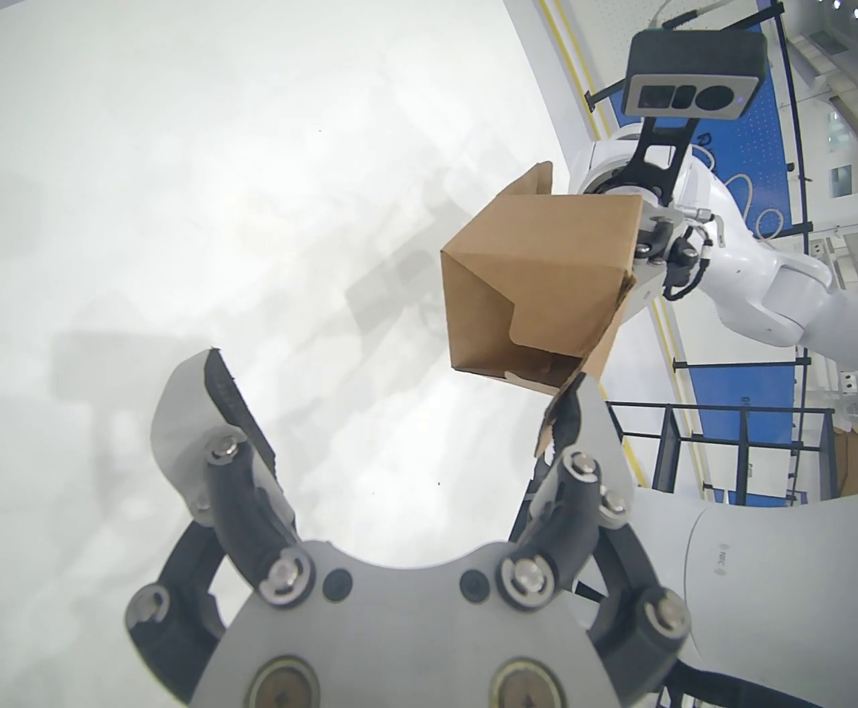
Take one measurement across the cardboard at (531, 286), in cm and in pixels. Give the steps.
Physical span ≈ 10.5 cm
Endpoints: (496, 378), (566, 195)
Span in the image = √((566 − 496)² + (378 − 195)²) = 196 px
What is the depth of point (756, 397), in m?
2.738
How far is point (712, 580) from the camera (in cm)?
34.9
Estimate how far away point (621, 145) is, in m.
0.296
